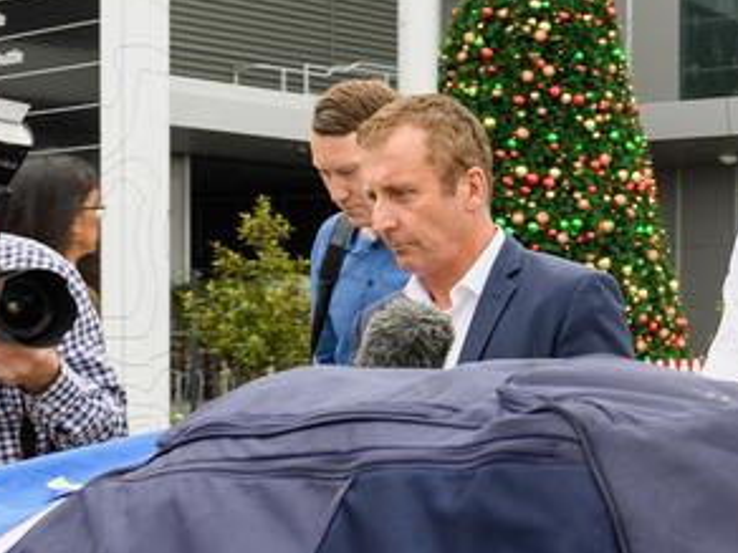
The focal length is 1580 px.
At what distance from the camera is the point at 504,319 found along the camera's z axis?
3.49 m

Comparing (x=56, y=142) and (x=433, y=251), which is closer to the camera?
(x=433, y=251)

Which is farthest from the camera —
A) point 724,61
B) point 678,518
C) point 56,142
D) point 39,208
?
point 724,61

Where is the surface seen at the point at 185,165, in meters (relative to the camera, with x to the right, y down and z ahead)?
(-3.30, -2.01, 29.45)

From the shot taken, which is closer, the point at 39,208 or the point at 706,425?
the point at 706,425

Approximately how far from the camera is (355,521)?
1.22 m

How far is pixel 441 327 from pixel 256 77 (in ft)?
89.2

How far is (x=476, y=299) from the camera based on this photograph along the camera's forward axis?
3594 mm

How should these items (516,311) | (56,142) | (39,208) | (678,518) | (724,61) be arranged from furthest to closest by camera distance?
(724,61) → (56,142) → (39,208) → (516,311) → (678,518)

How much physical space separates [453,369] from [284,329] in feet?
56.3

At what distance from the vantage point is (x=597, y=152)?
1152 centimetres

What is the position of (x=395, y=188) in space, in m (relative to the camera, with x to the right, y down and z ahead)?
(0.06, -0.20, 3.69)

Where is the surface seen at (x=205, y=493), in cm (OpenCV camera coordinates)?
(-13, 18, 129)

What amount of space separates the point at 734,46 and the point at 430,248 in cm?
2509

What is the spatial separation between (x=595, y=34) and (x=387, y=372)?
10559 mm

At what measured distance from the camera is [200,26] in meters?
28.2

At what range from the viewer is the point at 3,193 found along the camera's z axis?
2.53m

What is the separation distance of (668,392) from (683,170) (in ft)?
94.8

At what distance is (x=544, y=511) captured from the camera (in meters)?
1.16

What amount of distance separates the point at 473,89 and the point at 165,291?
12.6 feet

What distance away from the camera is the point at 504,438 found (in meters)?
1.21

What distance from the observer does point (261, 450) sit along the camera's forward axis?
1329mm

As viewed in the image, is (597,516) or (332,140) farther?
(332,140)
